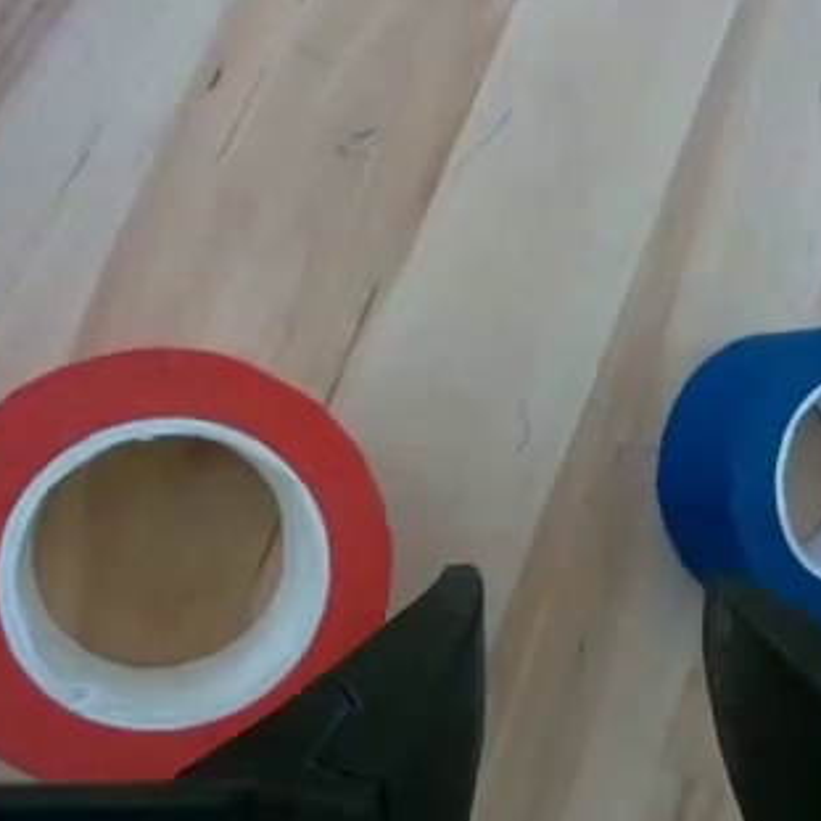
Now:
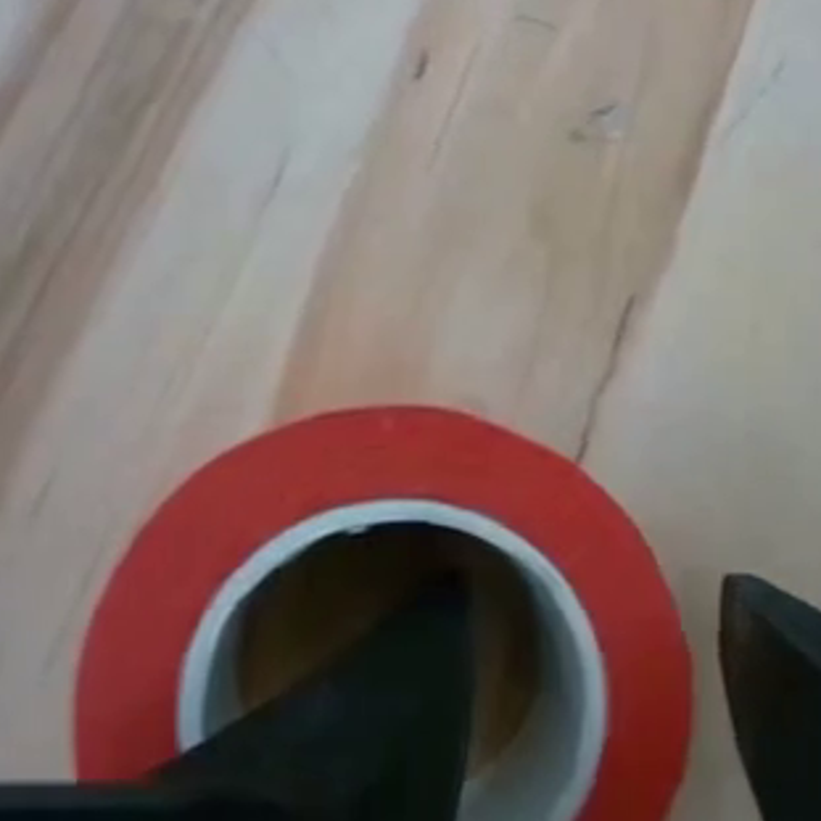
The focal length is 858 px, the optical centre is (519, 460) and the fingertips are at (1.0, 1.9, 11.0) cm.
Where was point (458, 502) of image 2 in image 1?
[227, 424]
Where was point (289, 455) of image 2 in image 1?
[88, 382]
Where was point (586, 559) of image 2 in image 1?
[325, 478]
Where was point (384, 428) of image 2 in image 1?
[169, 365]
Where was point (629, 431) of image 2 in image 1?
[368, 387]
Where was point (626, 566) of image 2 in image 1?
[356, 486]
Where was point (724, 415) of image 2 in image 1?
[441, 381]
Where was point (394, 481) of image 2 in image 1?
[176, 405]
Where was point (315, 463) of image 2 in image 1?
[111, 390]
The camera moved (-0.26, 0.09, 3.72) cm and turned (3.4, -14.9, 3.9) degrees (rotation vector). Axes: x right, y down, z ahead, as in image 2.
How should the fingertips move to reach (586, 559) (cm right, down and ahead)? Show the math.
Same point in image 1: (325, 478)
Lens distortion: small
With the camera's turn undone = (325, 478) rotated by (-3.4, 14.9, -3.9) degrees = (554, 534)
Parallax in x = 554 − 586 = -32 px
Pixels from centre = 554 − 519 = 35 px
Depth = (focal length × move right − pixels from centre × move ahead) / parallax = (858 × (-0.26) − 35 × 3.72) / (-32) = (-223.08 − 130.2) / (-32) = -353.28 / (-32) = 11.0 cm
Right of the camera = (x − centre x) × depth / focal length = (586 − 519) × 11.0 / 858 = 0.9 cm
Down from the camera = (y − centre y) × depth / focal length = (559 − 460) × 11.0 / 858 = 1.3 cm
Offset = (right, down, depth) − fingertips = (0.9, 1.3, 11.0) − (1.0, 1.9, 11.0) = (-0.1, -0.6, 0.0) cm
Between the fingers? yes
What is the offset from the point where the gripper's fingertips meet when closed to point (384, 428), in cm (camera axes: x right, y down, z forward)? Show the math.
Same point in image 1: (169, 365)
Lens distortion: small, but the parallax is too slight for a reliable depth
Depth ≈ 10.6 cm
Right of the camera = (x − centre x) × depth / focal length = (384 − 519) × 10.6 / 858 = -1.7 cm
Down from the camera = (y − centre y) × depth / focal length = (428 − 460) × 10.6 / 858 = -0.4 cm
Offset = (right, down, depth) − fingertips = (-1.7, -0.4, 10.6) − (1.0, 1.9, 11.0) = (-2.7, -2.3, -0.4) cm
Between the fingers? no
